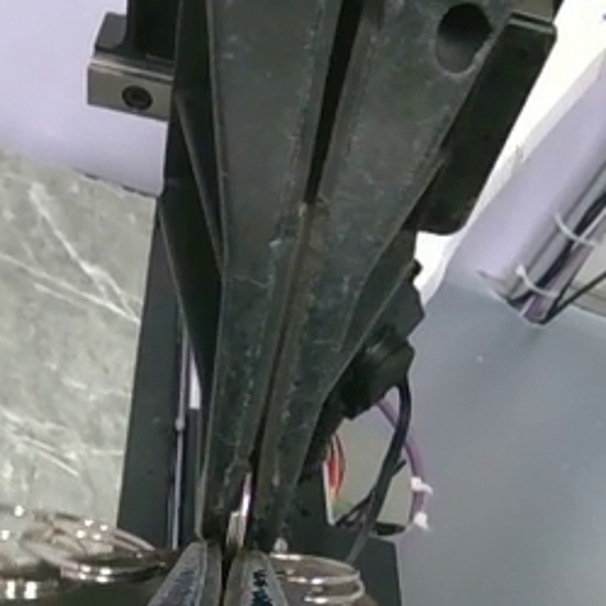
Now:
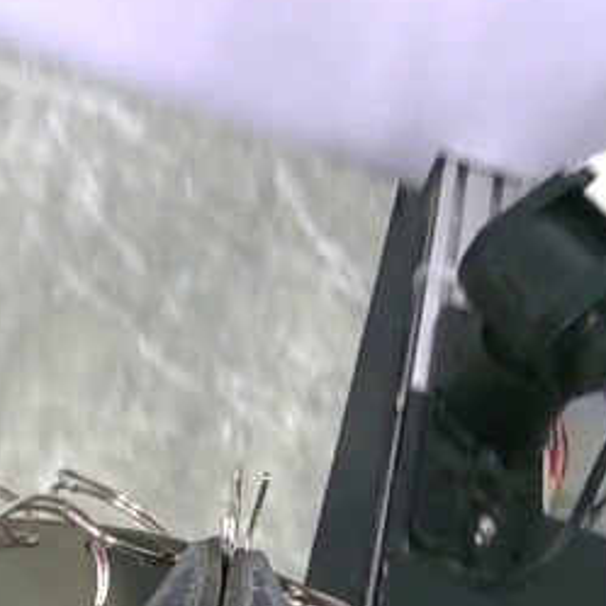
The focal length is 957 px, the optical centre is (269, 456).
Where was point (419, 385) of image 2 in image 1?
[197, 406]
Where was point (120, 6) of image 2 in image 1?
out of view
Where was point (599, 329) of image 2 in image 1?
[382, 352]
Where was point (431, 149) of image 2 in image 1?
hidden
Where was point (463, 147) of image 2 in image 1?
hidden
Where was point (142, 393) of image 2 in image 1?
out of view
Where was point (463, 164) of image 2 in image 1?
hidden
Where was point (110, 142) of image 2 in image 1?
out of view
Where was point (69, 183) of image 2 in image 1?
out of view
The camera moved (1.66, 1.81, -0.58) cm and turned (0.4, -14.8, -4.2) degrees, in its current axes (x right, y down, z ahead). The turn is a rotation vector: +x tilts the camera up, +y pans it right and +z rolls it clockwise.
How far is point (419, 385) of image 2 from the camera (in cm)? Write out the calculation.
In image 1: (197, 406)
Lens distortion: small
Corrected for the turn = (197, 406) rotated by (-0.4, 14.8, 4.2) degrees = (450, 416)
Parallax in x = 450 − 419 = 31 px
Pixels from centre = 450 − 269 = 181 px
Depth = (focal length × move right − pixels from centre × move ahead) ÷ parallax = (957 × 1.66 − 181 × (-0.58)) ÷ 31 = (1588.62 − (-104.98)) ÷ 31 = 1693.6 ÷ 31 = 54.6 cm
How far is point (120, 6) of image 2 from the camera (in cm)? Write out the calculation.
In image 1: out of view, so can't triangulate
Depth ≈ 70.8 cm
